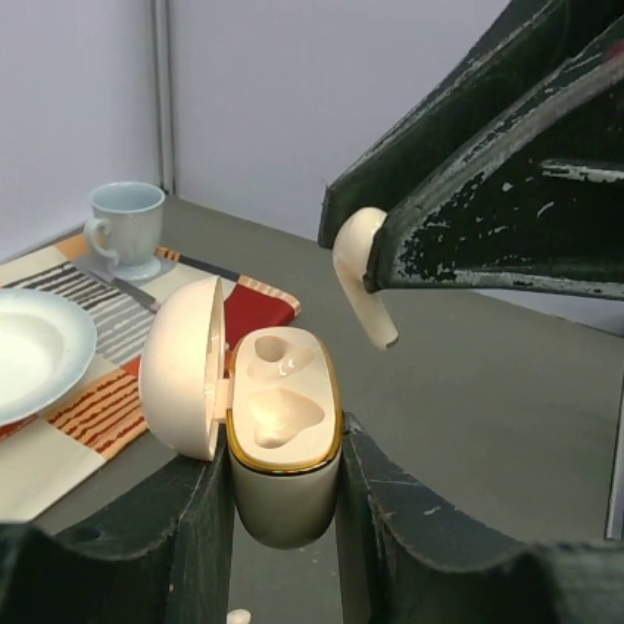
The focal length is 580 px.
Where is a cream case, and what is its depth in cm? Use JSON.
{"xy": [275, 403], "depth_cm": 11.8}
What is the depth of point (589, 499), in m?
0.48
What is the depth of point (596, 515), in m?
0.46
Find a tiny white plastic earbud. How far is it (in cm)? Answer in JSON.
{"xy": [239, 617], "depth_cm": 37.0}
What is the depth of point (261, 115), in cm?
83.2
